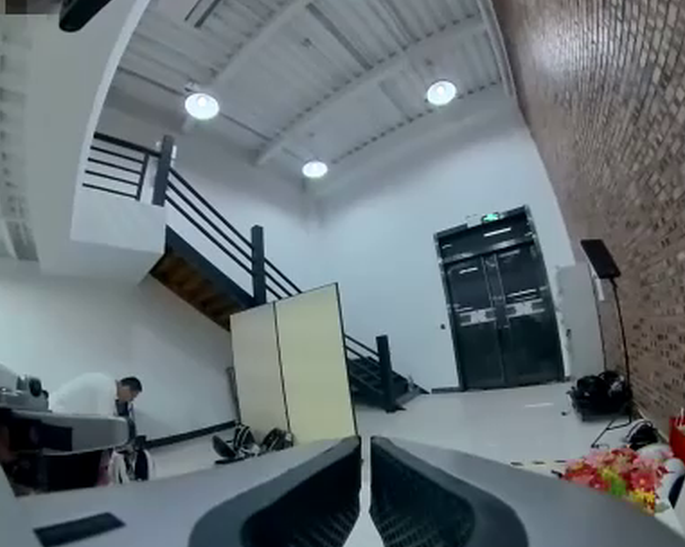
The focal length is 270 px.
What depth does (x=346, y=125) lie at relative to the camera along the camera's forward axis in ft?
19.205

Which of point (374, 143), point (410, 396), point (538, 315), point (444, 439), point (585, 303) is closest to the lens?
point (444, 439)

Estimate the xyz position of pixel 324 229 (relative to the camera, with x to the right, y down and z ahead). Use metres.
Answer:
(-0.480, -1.171, 7.190)

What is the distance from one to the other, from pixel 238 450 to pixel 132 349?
233.0cm

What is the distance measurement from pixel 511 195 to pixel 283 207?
506.4 centimetres

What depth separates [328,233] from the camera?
709.7cm

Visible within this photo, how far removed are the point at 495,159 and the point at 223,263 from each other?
5633 millimetres

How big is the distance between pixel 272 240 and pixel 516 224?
5051mm

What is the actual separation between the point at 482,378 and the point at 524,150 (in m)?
4.587

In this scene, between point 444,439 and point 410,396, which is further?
point 410,396

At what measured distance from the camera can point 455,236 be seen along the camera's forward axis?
5.235 m

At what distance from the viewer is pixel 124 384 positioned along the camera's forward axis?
1993 millimetres

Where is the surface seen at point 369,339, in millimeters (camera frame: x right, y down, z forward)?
(595, 1464, 5879)

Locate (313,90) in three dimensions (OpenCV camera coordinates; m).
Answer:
(-0.605, -3.562, 4.867)

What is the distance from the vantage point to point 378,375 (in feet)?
15.718

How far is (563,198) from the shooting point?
3.471m

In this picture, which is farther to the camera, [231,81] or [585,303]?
[231,81]

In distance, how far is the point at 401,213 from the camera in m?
5.965

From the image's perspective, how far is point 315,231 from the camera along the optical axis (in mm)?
7256

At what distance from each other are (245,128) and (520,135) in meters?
5.704

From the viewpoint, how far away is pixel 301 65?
4.304 meters

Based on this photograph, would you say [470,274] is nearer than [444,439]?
No

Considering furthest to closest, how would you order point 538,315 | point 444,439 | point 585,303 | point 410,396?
1. point 410,396
2. point 538,315
3. point 585,303
4. point 444,439
